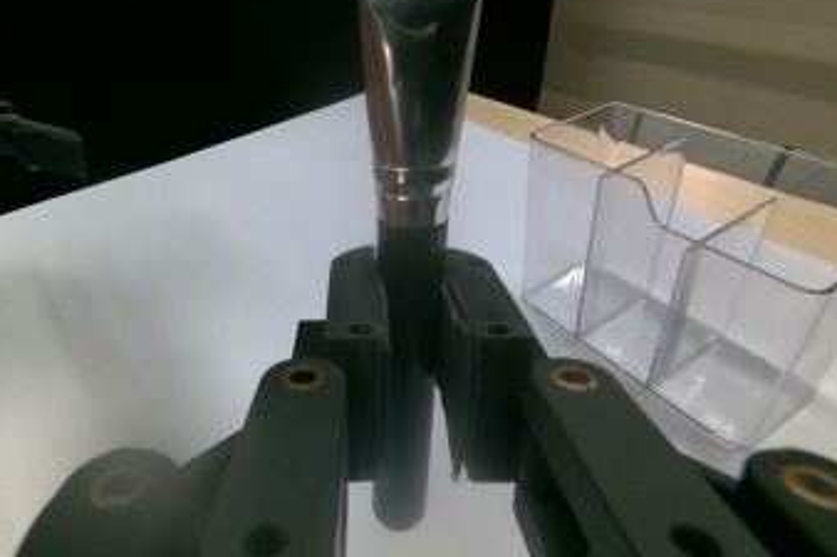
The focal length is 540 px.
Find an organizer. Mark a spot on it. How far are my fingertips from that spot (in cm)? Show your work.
Where the fingertips would meet: at (400, 289), depth ≈ 11.2 cm
Organizer: at (704, 266), depth ≈ 19.5 cm
Ahead = object depth - fingertip depth = 19.5 - 11.2 = 8.3 cm
Right of the fingertips ≈ 11.8 cm
Down from the fingertips ≈ -0.4 cm
Distance = √(ahead² + right² + down²) = √(8.3² + 11.8² + (-0.4)²) = 14.4 cm
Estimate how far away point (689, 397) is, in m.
0.226
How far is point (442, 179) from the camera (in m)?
0.075
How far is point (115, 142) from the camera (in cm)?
78.9
